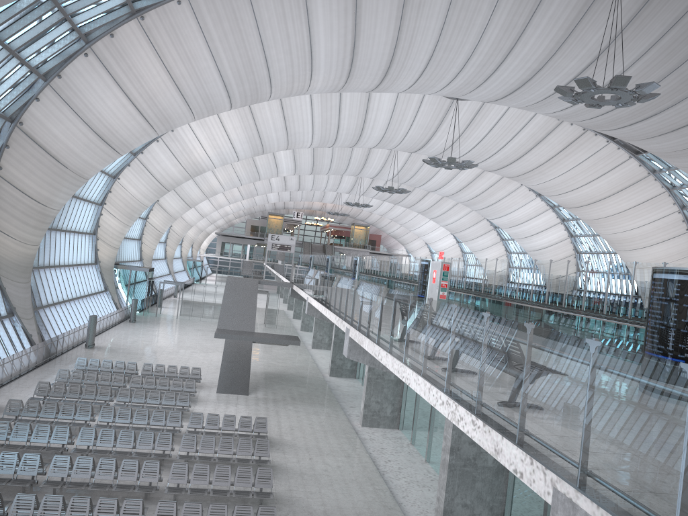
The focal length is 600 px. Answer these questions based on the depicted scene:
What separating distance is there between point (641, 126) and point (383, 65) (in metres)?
15.9

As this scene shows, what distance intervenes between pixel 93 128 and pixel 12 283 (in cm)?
847

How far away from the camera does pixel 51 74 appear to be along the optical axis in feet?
78.5

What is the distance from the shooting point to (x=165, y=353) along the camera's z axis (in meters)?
34.8

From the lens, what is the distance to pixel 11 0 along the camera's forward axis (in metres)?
14.6

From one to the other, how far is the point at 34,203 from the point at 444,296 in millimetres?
20209

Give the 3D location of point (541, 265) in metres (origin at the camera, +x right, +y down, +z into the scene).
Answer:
(5.98, 0.21, 18.02)

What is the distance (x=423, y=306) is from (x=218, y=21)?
2057 cm

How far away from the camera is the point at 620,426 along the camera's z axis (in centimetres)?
381

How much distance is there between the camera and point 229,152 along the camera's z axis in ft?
153

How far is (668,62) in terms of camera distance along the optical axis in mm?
28649

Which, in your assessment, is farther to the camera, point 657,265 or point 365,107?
point 365,107

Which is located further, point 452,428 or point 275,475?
point 275,475

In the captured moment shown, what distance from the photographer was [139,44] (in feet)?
80.7

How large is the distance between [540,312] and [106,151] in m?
22.7

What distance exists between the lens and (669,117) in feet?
106

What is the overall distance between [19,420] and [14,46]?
1262 centimetres

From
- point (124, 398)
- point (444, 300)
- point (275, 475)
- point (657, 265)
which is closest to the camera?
point (657, 265)

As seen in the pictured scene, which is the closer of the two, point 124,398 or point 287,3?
point 124,398

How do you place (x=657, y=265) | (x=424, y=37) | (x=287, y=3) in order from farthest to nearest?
(x=424, y=37) → (x=287, y=3) → (x=657, y=265)

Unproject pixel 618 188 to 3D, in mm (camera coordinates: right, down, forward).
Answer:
(22610, -5729, 49084)

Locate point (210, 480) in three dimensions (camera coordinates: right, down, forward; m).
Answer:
(-3.48, 5.82, 15.56)

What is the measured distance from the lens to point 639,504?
11.7 feet
